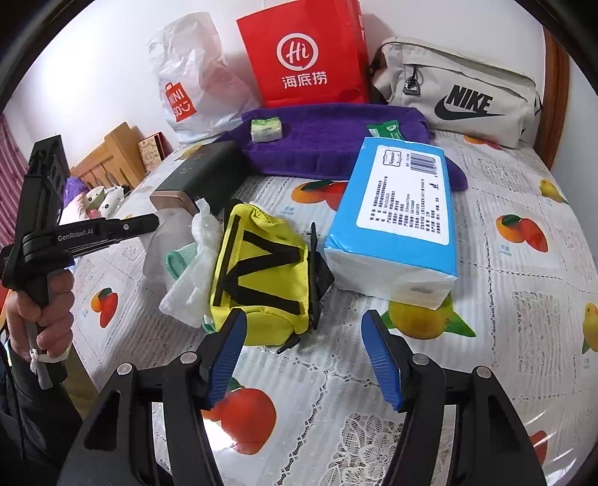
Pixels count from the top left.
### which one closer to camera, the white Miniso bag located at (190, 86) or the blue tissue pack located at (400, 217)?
blue tissue pack

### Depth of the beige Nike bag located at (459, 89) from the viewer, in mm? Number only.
254

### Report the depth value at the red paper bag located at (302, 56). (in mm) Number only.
322

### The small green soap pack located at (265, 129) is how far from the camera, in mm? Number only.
360

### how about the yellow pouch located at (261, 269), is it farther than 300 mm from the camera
no

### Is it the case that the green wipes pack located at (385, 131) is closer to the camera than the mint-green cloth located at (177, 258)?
no

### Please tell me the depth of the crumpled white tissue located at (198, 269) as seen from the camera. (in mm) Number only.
147

